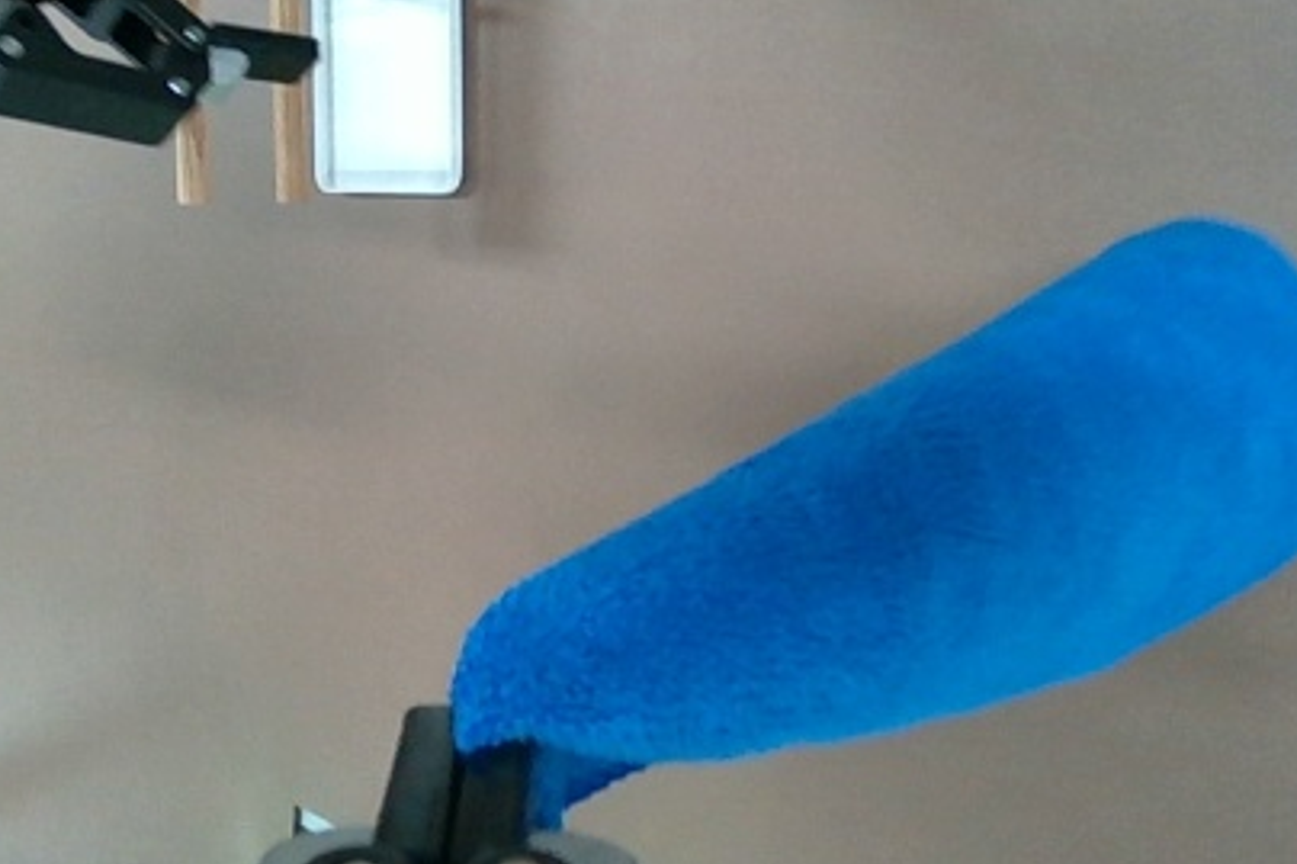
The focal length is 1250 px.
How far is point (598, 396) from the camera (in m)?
0.645
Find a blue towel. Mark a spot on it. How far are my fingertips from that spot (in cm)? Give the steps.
Where the fingertips would meet: pixel (475, 781), depth ≈ 16.4 cm
Blue towel: pixel (1115, 454), depth ≈ 19.9 cm
Ahead = object depth - fingertip depth = 19.9 - 16.4 = 3.5 cm
Right of the fingertips ≈ 10.1 cm
Down from the fingertips ≈ -4.0 cm
Straight-line distance = √(ahead² + right² + down²) = √(3.5² + 10.1² + (-4.0)²) = 11.4 cm
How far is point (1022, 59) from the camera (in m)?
0.503
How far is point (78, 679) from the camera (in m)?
0.967
